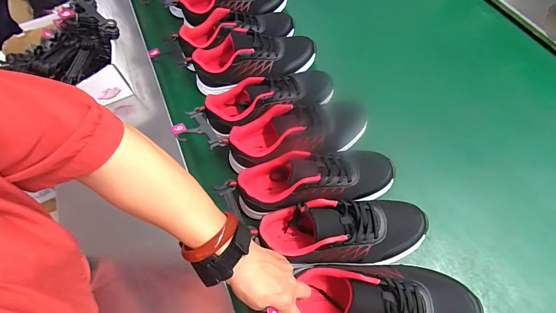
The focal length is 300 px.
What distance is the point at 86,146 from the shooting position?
25.8cm

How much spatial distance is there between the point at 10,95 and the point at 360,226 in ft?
1.359

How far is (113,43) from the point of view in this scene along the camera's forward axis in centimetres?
62.4

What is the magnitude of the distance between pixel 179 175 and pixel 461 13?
812mm

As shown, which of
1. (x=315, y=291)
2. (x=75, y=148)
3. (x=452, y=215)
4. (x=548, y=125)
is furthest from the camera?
(x=548, y=125)

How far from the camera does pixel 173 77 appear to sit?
729 mm

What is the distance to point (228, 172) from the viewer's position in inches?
22.80

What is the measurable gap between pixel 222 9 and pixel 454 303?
69.2 centimetres

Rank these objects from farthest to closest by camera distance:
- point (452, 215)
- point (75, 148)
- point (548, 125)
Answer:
point (548, 125)
point (452, 215)
point (75, 148)

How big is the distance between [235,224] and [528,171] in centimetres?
54.4

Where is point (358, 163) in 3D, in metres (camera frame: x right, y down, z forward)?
(0.134, 0.012, 0.504)

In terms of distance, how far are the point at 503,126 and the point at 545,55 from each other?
210 millimetres

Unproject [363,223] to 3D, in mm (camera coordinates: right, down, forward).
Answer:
(127, 99, 449)

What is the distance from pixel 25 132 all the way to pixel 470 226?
0.602 m

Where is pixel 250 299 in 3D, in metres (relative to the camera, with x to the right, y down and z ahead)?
(-0.031, 0.164, 0.347)

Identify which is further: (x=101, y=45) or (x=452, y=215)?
(x=101, y=45)

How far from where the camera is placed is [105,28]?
60.8 centimetres

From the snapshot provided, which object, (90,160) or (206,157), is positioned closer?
(90,160)

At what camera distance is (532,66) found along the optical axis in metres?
0.645

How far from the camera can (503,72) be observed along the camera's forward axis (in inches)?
25.94

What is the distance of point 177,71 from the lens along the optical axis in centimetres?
72.2

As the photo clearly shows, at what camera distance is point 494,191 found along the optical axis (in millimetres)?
539
